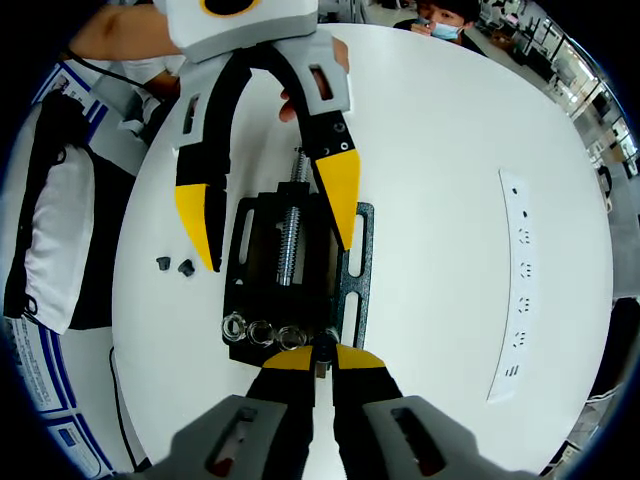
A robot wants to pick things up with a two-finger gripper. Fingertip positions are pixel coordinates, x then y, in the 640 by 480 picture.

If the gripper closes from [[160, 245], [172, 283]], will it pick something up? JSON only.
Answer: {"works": true}

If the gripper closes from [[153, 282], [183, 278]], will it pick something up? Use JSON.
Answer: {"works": false, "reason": "misses"}

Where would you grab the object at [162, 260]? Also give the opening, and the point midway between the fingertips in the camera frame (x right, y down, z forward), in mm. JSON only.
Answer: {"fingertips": [[164, 279], [168, 248]], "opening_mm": 39, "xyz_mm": [-194, 21, 207]}

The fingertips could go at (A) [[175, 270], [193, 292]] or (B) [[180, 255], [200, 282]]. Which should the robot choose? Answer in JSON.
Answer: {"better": "B", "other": "slips"}

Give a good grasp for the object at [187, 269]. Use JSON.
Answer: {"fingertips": [[187, 286], [191, 251]]}

